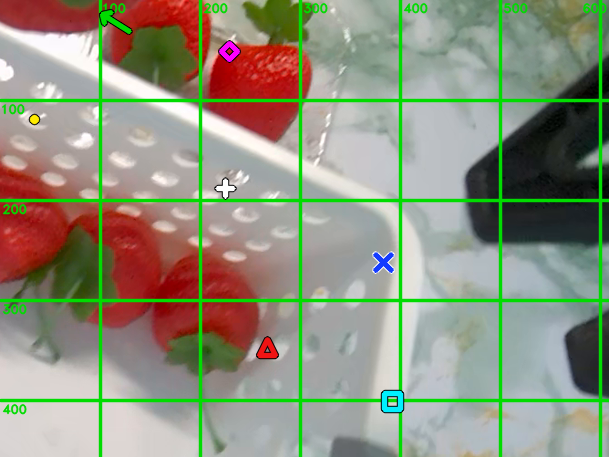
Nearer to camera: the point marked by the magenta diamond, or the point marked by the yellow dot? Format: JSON {"answer": "point marked by the yellow dot"}
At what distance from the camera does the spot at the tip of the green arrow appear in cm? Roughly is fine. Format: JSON {"answer_cm": 8}
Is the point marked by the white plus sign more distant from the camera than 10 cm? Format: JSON {"answer": true}
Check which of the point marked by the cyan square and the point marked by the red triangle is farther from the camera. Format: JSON {"answer": "point marked by the red triangle"}
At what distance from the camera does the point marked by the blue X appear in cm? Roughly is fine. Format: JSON {"answer_cm": 21}
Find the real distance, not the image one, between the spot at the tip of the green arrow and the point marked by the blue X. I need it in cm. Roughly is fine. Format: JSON {"answer_cm": 14}
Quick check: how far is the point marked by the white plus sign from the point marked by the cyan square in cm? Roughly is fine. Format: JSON {"answer_cm": 8}
